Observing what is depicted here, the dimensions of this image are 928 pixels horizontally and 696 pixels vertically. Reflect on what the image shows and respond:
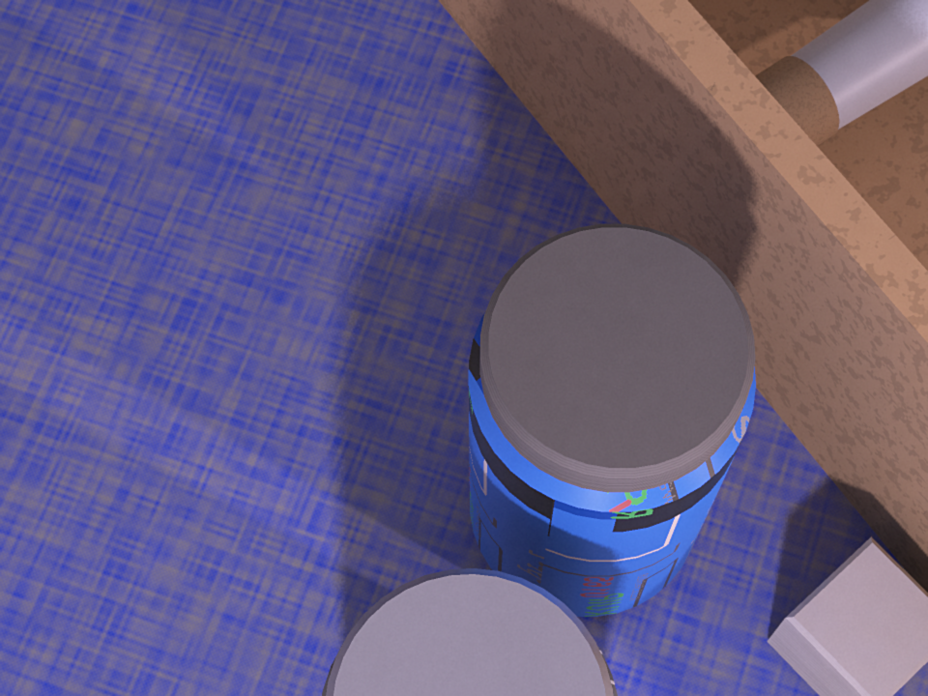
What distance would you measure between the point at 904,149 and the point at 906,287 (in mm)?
161

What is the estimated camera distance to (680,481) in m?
0.410

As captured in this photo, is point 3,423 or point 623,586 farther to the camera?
point 3,423

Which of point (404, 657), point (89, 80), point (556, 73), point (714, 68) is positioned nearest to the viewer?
point (404, 657)

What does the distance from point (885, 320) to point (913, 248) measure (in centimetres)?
13.4

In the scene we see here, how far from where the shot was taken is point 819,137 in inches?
21.09

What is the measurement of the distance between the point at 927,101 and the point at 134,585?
316mm

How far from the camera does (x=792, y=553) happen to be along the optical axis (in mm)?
530

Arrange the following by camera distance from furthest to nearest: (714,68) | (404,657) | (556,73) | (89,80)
(89,80) > (556,73) > (714,68) > (404,657)

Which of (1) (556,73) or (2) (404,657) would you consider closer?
(2) (404,657)

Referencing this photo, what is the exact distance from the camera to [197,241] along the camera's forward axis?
57.2 cm

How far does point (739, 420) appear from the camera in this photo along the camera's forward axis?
0.416m

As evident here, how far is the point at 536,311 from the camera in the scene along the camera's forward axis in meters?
0.409

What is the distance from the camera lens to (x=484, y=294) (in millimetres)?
564

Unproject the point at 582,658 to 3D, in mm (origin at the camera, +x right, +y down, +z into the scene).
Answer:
(28, 75, 403)

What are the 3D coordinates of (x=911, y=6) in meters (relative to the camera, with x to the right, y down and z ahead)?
(0.144, -0.110, 0.539)

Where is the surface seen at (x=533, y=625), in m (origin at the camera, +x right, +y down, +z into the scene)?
(0.017, 0.067, 0.406)

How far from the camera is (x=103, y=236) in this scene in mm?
573

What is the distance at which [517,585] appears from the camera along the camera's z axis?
0.410 meters

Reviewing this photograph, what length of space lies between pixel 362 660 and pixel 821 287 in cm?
16.5

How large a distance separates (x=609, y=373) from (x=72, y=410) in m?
0.220

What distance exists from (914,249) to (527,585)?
22.6 cm
